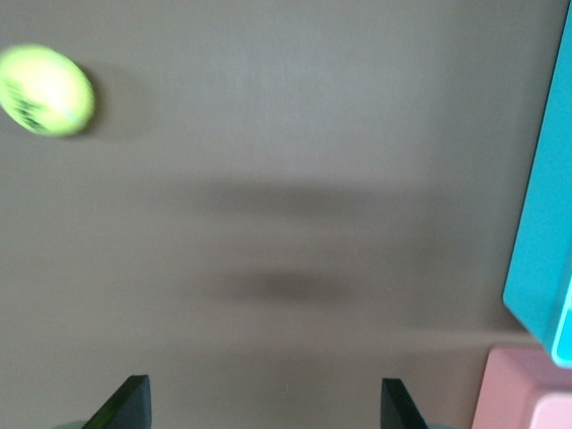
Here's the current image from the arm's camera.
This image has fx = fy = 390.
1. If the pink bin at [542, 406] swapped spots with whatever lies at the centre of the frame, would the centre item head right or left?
right
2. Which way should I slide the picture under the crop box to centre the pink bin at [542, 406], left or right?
left
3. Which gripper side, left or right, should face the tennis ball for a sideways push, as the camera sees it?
left
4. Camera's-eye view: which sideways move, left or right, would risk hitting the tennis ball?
left
